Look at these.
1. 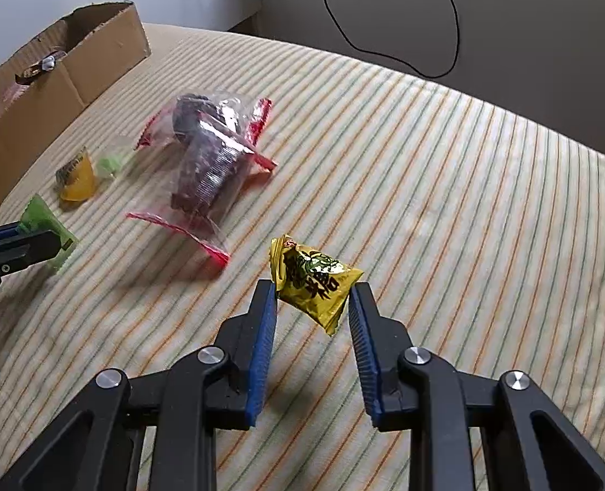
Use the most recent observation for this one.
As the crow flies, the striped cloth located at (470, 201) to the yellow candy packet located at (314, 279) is 109 millimeters.
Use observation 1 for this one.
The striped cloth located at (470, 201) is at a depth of 171 millimeters.
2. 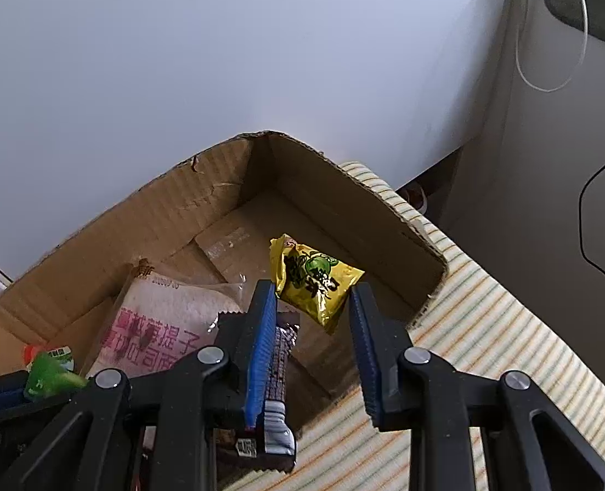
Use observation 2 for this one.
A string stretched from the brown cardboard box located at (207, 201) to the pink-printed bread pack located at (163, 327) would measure 106 millimeters.
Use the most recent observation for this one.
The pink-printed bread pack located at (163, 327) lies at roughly 165 millimeters from the camera.
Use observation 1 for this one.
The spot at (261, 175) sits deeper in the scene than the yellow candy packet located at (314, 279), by 73 millimeters.
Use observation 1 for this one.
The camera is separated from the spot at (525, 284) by 144 millimeters.
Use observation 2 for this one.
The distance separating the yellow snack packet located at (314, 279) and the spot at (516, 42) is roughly 435 millimeters.
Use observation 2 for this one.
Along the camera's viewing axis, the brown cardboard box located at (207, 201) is 239 millimeters out.
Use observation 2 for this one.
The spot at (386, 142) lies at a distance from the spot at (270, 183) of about 155 millimeters.
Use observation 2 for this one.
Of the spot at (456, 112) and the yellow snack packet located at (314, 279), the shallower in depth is the yellow snack packet located at (314, 279).
